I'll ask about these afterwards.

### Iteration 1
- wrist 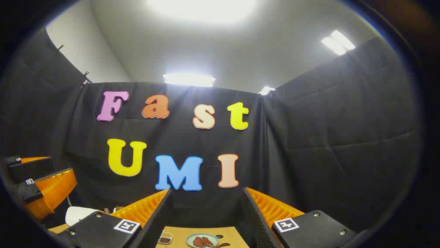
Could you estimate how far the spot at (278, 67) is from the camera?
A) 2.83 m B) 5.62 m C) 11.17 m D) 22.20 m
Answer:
A

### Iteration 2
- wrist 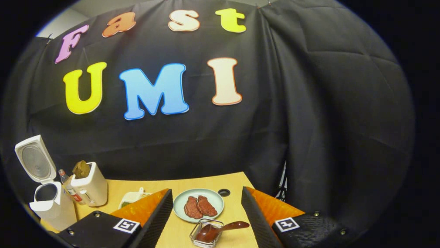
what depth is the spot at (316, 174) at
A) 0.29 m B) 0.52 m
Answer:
B
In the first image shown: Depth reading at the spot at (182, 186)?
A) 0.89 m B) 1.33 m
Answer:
A
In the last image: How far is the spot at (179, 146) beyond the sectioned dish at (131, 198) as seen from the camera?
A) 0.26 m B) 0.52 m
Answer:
A
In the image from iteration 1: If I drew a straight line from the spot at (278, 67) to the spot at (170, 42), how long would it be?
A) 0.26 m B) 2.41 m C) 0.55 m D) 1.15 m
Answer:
B
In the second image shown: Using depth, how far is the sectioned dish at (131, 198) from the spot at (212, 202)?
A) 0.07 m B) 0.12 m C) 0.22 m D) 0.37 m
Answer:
D
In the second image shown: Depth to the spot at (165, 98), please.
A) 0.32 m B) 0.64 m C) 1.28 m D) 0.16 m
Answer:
B
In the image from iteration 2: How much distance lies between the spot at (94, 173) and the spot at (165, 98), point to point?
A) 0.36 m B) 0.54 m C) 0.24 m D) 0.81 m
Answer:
B
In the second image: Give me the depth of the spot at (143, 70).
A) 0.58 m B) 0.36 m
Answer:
A
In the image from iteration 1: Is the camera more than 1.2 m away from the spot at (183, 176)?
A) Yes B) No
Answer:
B
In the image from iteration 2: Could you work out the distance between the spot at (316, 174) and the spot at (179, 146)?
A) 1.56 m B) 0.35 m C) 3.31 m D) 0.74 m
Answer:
D
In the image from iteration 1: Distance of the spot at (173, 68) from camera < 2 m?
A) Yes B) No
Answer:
B
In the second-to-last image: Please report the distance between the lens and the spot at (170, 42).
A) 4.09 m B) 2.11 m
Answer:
B
